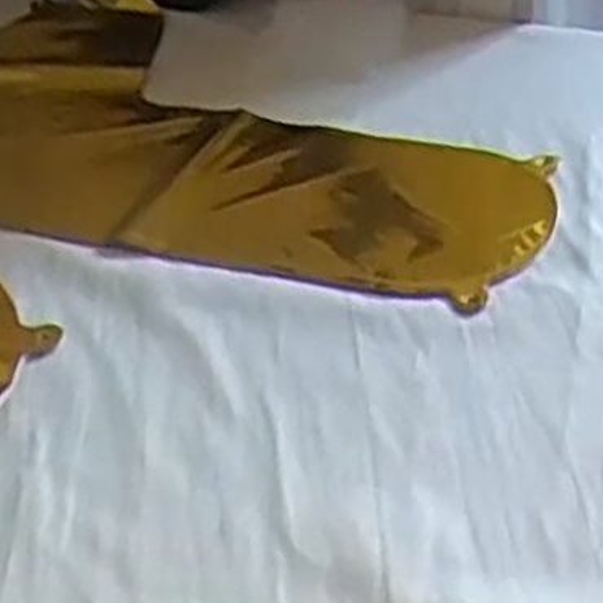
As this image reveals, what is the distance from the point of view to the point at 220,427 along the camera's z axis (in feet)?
1.45

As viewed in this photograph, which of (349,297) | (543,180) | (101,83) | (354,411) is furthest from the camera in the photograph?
(101,83)

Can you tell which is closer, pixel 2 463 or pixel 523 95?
pixel 2 463

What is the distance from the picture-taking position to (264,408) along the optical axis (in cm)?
45.1

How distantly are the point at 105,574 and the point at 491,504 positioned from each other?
0.13m

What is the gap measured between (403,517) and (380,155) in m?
0.23

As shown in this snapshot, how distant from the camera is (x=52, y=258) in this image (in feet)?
1.77

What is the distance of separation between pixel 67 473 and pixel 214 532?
2.57 inches

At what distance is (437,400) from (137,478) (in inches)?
4.52

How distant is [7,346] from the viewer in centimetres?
49.8

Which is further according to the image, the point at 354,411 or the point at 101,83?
the point at 101,83

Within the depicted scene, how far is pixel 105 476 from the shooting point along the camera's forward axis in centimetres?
43.2

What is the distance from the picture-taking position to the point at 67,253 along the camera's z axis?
53.9 centimetres

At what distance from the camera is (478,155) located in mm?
565

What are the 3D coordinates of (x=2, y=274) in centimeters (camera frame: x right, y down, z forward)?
(-13.5, -1.3, 53.5)

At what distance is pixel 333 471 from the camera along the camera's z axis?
421 mm

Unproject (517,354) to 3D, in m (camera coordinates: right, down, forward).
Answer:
(0.086, 0.021, 0.455)

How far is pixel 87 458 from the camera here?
0.44 metres

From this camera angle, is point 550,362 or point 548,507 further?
point 550,362

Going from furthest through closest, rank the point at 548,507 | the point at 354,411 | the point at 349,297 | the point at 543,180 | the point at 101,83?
the point at 101,83, the point at 543,180, the point at 349,297, the point at 354,411, the point at 548,507

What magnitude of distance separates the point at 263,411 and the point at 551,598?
135mm

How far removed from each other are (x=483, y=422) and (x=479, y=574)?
0.07 meters

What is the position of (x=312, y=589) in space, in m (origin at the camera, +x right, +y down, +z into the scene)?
(0.004, 0.093, 0.381)
